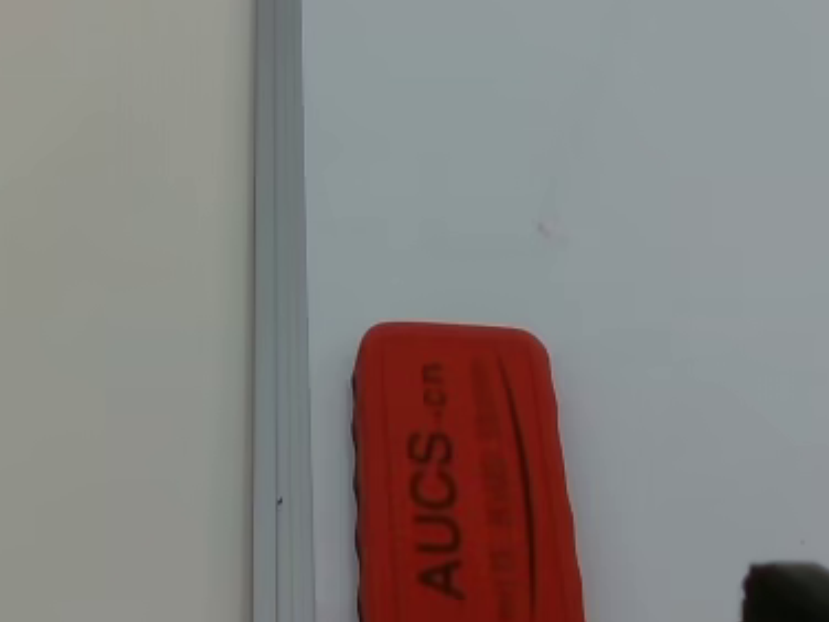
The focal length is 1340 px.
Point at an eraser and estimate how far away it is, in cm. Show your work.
Pixel: (468, 517)
Opposite edges: (359, 519), (570, 508)
Size in the image = √((570 − 359)² + (519 − 508)²) = 211 px
Actual size ≈ 5.9 cm
Distance = focal length × actual size ÷ size in the image = 1340 × 5.9 ÷ 211 = 37.5 cm
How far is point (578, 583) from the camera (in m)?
0.363
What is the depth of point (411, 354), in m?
0.404
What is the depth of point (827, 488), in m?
0.404
